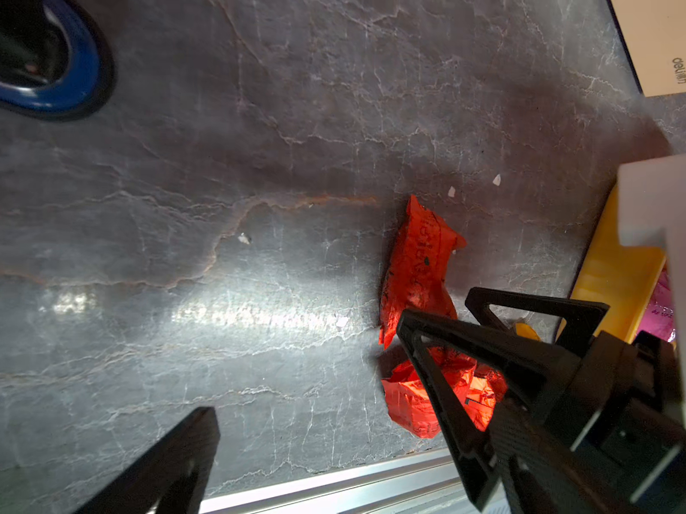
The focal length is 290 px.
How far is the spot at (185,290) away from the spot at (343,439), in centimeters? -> 15.3
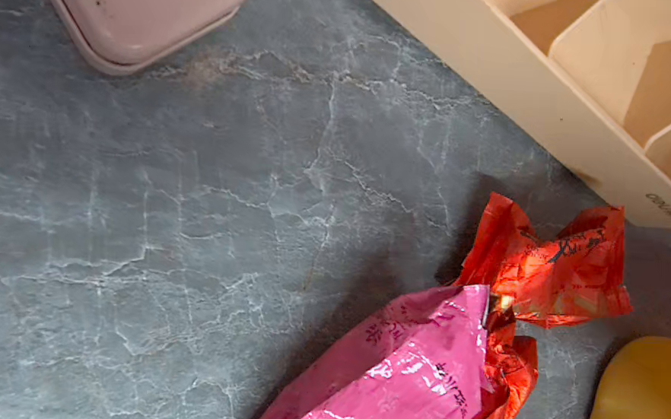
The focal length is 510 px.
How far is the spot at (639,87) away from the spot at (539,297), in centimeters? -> 11.6
